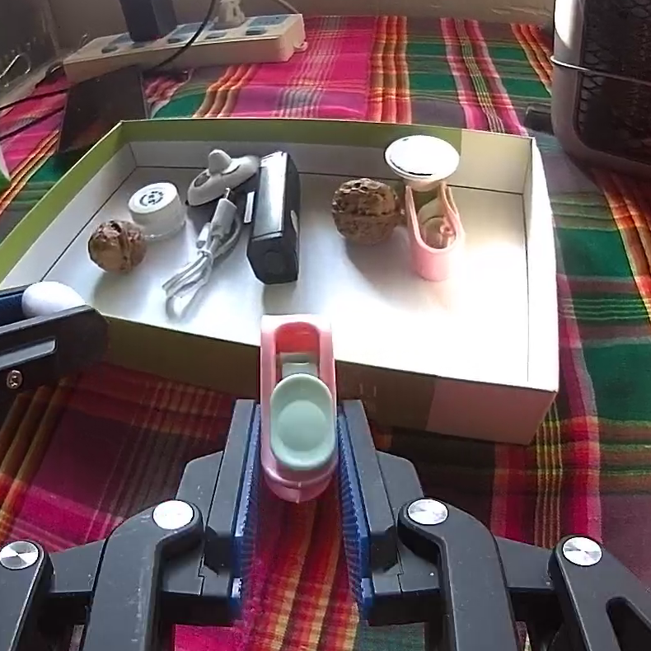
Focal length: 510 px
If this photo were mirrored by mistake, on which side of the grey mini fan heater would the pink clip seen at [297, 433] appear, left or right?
right
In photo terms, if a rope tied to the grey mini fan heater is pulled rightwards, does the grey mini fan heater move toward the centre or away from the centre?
away from the centre
